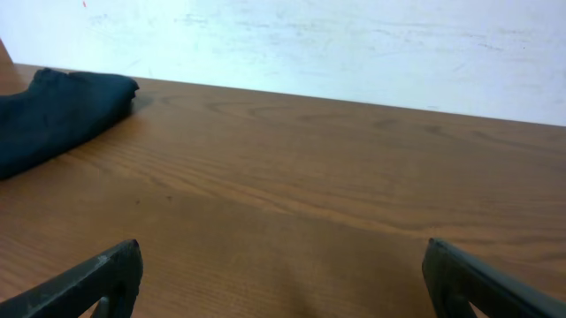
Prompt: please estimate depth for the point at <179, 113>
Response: 22.0 inches

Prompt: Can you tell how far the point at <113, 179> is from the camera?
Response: 15.4 inches

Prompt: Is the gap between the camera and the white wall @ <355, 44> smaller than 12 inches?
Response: no

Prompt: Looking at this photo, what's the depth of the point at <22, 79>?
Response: 28.5 inches

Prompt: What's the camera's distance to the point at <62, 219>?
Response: 13.0 inches

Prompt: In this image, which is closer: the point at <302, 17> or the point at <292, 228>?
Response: the point at <292, 228>

